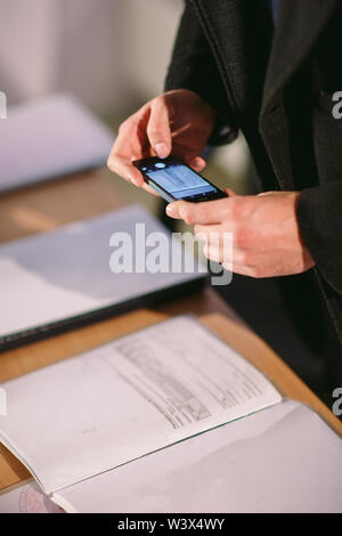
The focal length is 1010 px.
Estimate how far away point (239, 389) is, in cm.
112.7
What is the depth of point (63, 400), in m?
1.124
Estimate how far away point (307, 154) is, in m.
1.171
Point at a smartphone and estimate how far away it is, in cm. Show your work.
Position in the image: (177, 180)
Edge pixels: (132, 162), (227, 196)
Apparent size = sqrt((227 - 132)^2 + (196 - 162)^2) = 101 px
Physical size ≈ 11.5 cm
Depth = focal length * physical size / apparent size = 1010 * 11.5 / 101 = 115.0 cm
